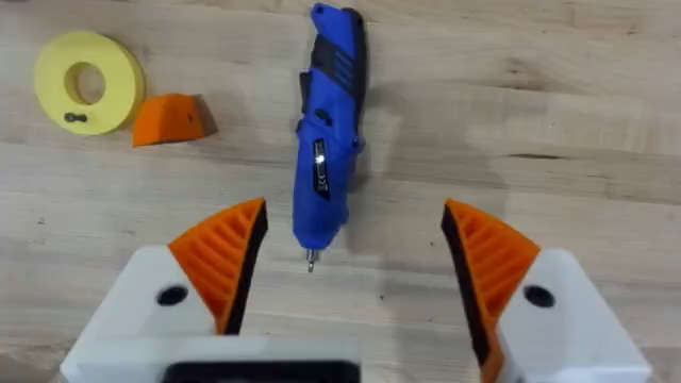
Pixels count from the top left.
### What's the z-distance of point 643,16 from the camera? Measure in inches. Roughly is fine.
Its depth is about 13 in.

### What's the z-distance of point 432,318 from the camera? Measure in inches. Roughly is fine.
Its depth is about 15 in.

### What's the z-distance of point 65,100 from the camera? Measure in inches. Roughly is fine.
Its depth is about 13 in.

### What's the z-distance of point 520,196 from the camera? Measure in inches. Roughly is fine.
Its depth is about 14 in.

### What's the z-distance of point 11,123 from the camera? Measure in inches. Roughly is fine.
Its depth is about 14 in.

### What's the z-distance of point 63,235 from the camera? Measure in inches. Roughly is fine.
Its depth is about 15 in.

